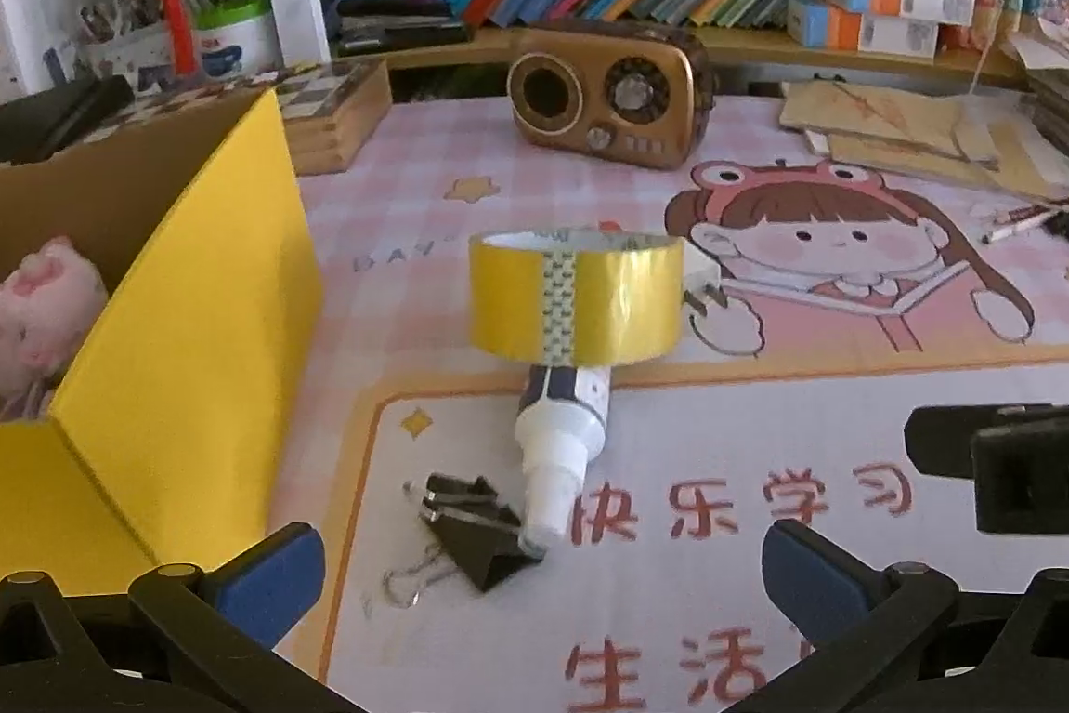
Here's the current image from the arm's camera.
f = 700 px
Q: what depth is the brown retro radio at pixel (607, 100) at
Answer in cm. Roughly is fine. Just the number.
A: 43
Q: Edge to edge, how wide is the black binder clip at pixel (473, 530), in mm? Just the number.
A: 27
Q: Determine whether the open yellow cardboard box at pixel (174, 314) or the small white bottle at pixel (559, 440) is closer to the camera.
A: open yellow cardboard box
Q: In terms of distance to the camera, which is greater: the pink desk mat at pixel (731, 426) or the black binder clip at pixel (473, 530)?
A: pink desk mat
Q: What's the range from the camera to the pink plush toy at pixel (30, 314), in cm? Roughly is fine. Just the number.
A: 24
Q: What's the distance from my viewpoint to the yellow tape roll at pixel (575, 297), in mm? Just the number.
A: 246
